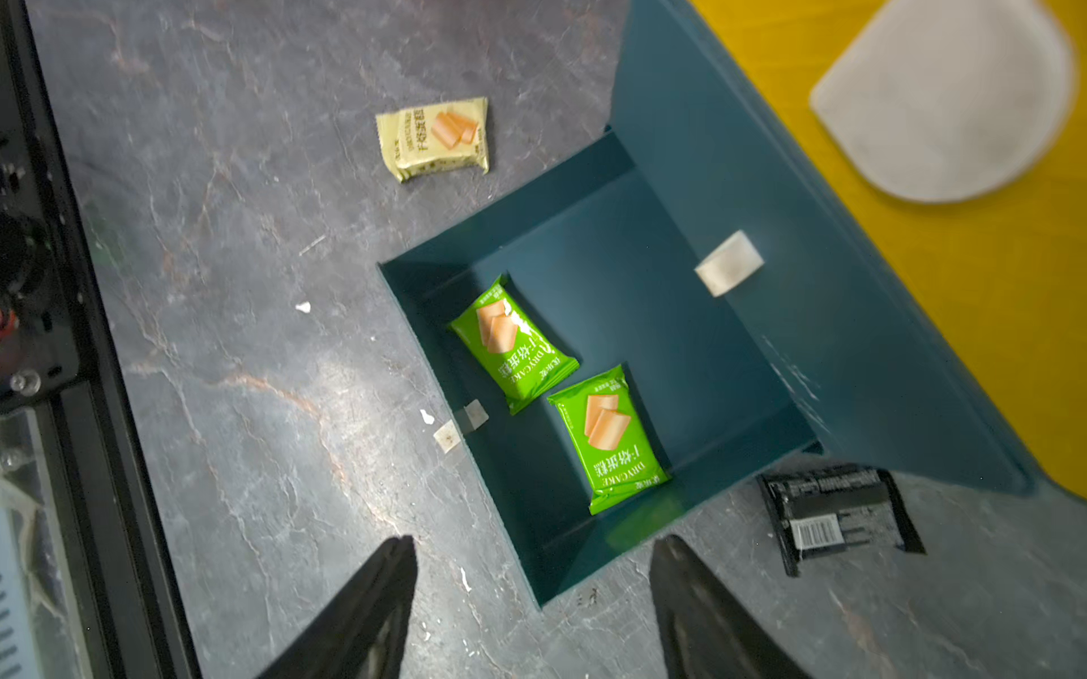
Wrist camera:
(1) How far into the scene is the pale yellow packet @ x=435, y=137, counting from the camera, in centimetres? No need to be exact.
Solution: 27 cm.
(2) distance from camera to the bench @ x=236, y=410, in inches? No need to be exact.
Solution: 10 in.
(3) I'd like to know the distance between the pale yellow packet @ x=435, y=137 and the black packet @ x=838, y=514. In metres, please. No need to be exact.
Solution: 0.34 m.
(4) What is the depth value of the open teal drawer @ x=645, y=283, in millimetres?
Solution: 259 mm.
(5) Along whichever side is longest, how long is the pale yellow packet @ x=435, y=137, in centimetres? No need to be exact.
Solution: 8 cm.
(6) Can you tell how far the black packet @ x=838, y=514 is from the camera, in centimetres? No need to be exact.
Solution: 22 cm.
